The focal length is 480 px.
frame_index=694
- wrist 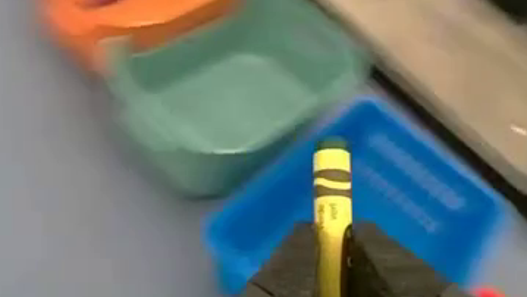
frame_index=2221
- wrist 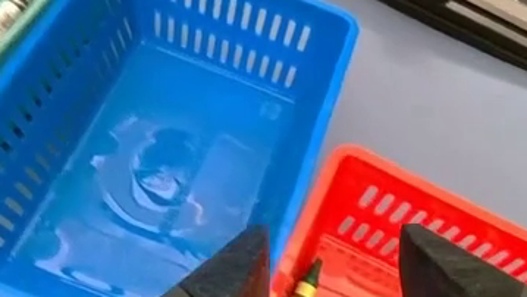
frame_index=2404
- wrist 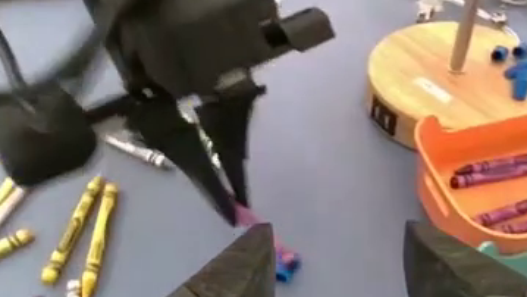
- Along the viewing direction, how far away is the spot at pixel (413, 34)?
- 16.3 in
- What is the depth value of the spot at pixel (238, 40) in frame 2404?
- 8.5 in
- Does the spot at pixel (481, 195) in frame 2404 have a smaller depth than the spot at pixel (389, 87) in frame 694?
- yep
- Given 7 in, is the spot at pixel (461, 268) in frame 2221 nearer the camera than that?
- yep
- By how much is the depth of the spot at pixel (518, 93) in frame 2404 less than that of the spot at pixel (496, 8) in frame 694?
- 88.4 in
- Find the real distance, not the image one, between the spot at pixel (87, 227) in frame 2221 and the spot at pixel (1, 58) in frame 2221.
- 2.9 in
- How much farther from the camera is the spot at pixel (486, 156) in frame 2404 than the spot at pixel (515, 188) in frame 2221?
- 3.6 in
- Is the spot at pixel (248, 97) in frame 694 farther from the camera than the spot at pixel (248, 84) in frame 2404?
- yep
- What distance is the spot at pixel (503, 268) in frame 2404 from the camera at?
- 3.0 in
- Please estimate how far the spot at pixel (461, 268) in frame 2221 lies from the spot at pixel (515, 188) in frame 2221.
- 7.8 in
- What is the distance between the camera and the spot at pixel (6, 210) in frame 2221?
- 7.3 in
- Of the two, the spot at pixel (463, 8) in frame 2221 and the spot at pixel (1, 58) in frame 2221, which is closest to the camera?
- the spot at pixel (1, 58) in frame 2221
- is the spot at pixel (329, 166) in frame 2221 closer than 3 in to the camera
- nope
